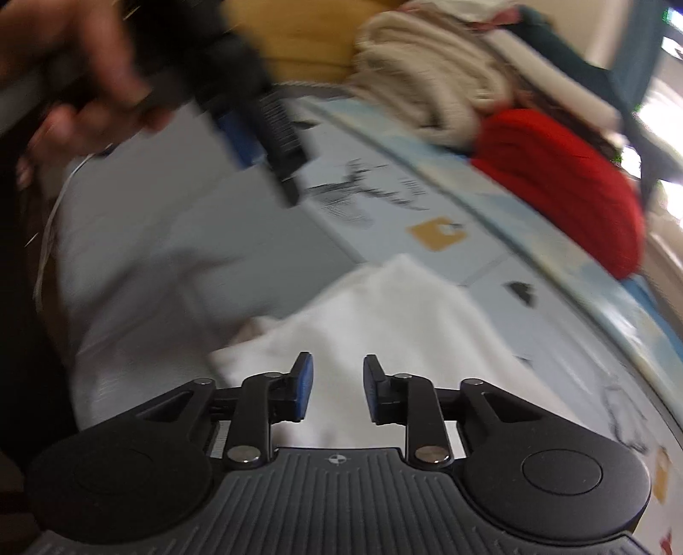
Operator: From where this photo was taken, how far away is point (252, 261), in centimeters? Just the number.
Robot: 35.8
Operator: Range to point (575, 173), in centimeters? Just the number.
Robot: 58.6
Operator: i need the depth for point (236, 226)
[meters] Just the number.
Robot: 0.392
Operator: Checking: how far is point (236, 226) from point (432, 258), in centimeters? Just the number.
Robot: 27.9
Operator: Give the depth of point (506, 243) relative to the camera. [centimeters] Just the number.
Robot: 56.3
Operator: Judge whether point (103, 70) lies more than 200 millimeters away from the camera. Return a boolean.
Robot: false
